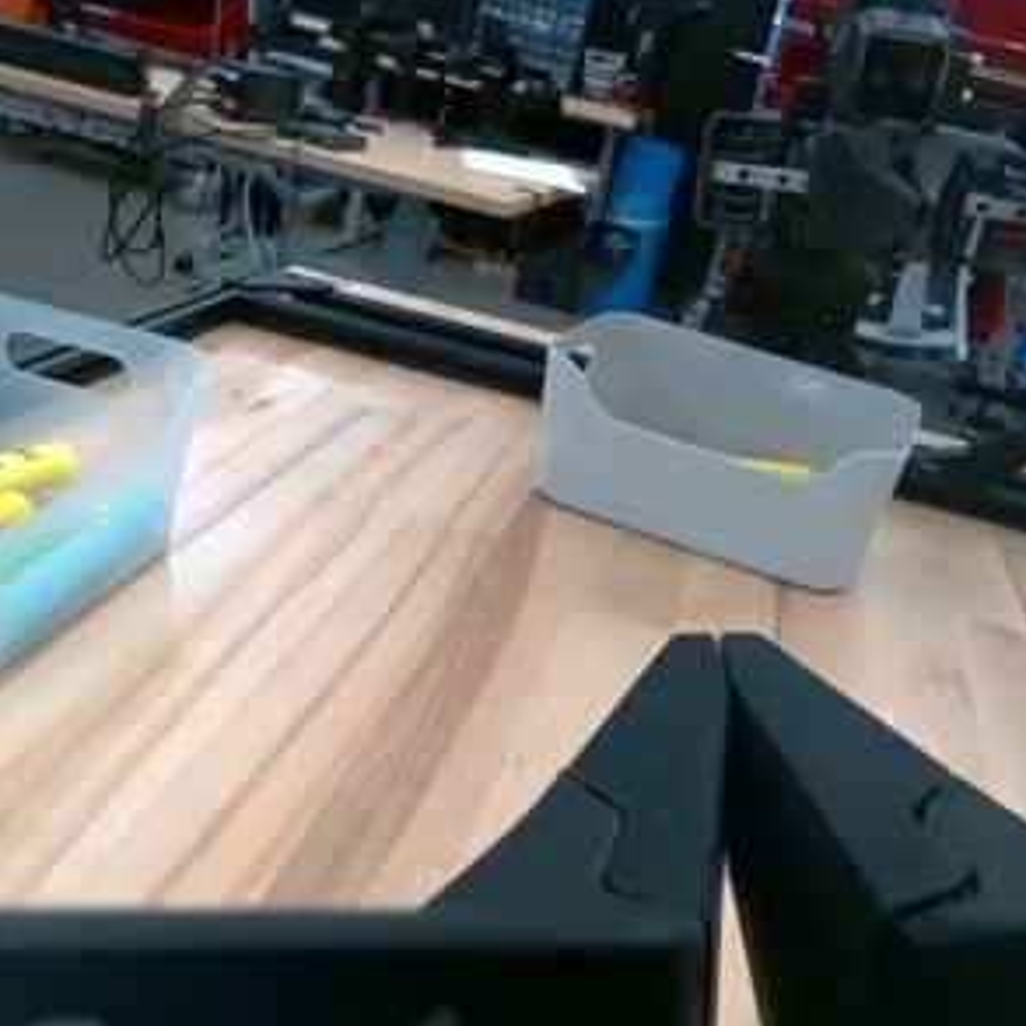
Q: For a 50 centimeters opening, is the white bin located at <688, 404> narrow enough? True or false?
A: True.
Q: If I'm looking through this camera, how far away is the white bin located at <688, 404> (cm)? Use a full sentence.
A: The white bin located at <688, 404> sits 68.3 centimeters from the camera.
